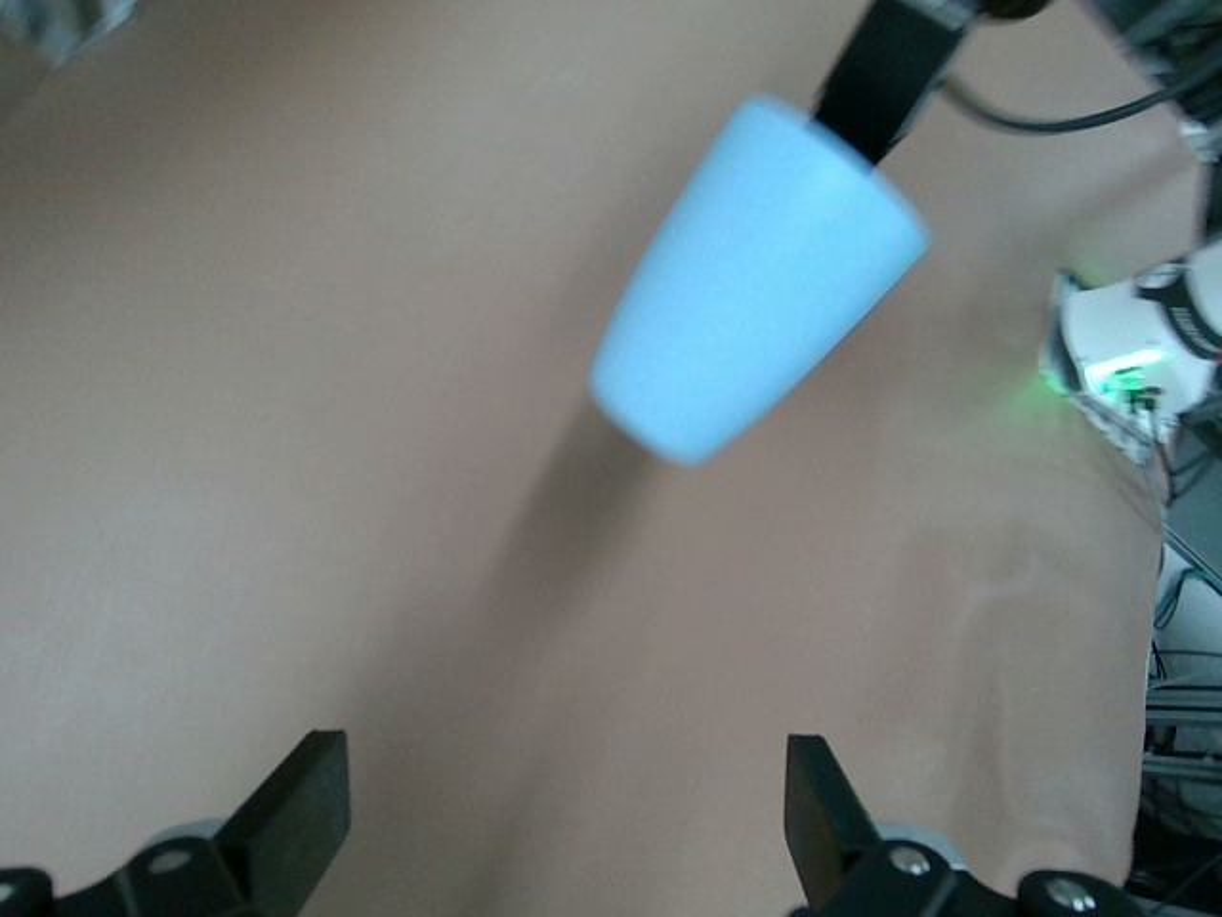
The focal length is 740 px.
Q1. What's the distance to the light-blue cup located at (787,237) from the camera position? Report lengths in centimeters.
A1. The light-blue cup located at (787,237) sits about 23.8 centimeters away.

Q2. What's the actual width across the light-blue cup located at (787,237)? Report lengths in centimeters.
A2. That'd be about 7.4 centimeters.

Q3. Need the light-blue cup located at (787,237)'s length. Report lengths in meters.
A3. About 0.120 meters.

